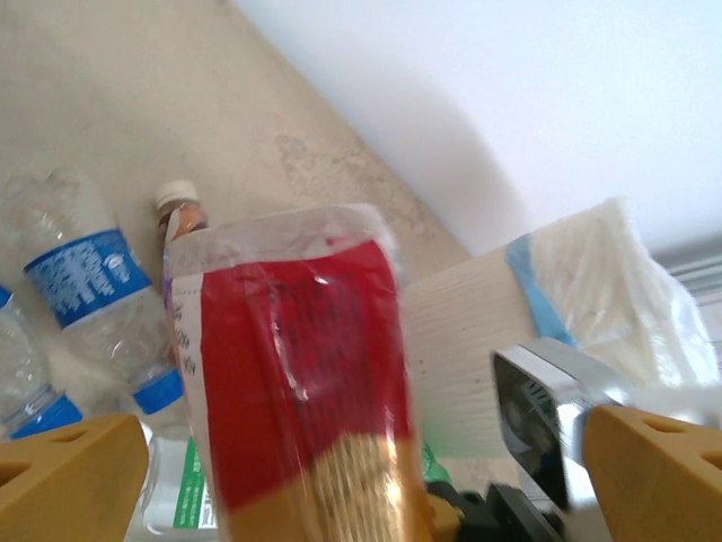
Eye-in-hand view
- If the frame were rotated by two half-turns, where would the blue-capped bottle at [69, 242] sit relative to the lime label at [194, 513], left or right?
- left
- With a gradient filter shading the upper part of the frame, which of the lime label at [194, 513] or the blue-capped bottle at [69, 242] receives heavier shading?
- the blue-capped bottle
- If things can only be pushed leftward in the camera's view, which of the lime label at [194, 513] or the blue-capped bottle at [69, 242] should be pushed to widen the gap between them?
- the blue-capped bottle
